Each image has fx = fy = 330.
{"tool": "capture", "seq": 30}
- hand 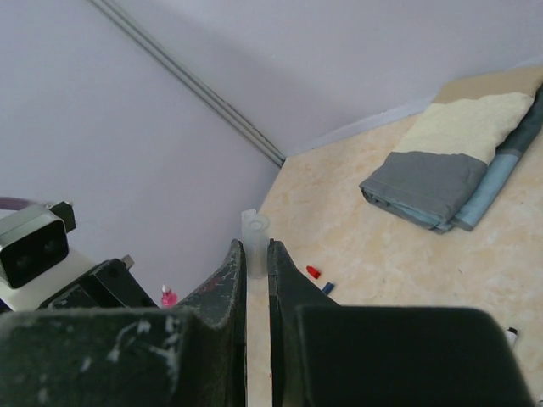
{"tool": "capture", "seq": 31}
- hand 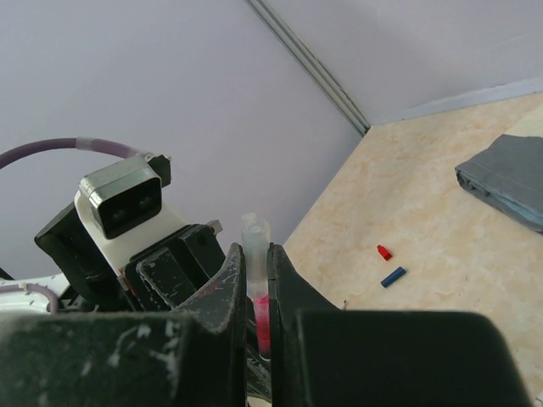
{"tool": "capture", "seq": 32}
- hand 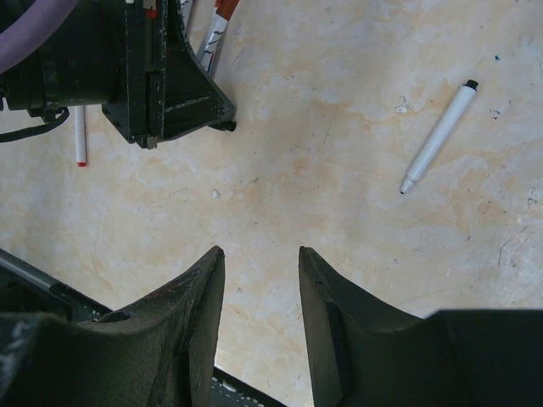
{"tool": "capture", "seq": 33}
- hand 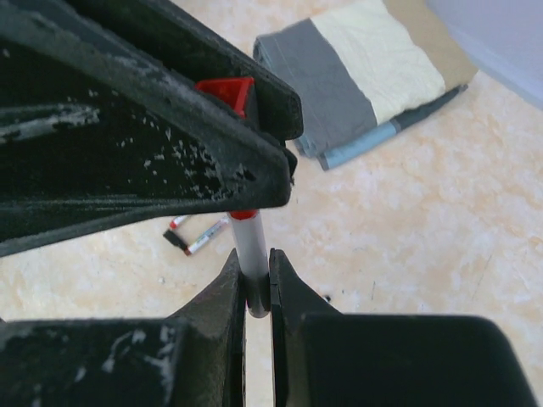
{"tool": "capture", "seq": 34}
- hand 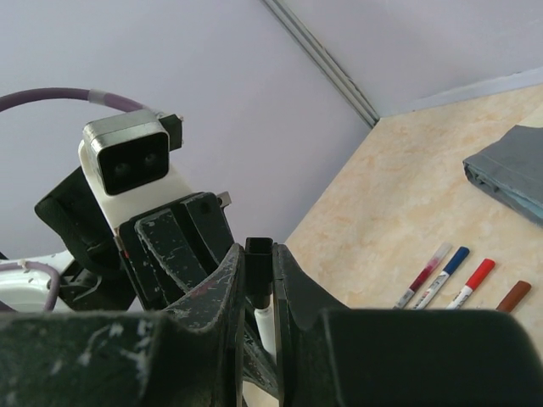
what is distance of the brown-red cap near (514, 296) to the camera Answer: 34.3 centimeters
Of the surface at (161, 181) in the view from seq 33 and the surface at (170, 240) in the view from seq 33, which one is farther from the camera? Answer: the surface at (170, 240) in the view from seq 33
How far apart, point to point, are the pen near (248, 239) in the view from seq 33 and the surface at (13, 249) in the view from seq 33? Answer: 5.7 centimeters
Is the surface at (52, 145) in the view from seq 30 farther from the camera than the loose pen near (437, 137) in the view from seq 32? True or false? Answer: true
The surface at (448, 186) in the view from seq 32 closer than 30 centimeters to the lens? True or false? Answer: true
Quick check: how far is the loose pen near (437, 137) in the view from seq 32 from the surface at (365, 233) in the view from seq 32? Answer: 8.4 centimeters
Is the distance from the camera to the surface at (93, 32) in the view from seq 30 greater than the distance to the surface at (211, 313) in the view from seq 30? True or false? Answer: true
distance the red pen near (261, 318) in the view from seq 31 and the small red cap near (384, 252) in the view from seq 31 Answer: 43.7 centimeters
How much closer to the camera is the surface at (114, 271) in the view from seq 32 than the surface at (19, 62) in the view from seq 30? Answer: 34.2 centimeters
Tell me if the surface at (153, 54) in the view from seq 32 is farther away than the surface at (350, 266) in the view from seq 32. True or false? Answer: false
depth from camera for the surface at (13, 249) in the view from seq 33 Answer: 6.6 centimeters
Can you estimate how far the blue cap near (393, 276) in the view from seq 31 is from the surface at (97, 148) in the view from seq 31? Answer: 44.2 centimeters
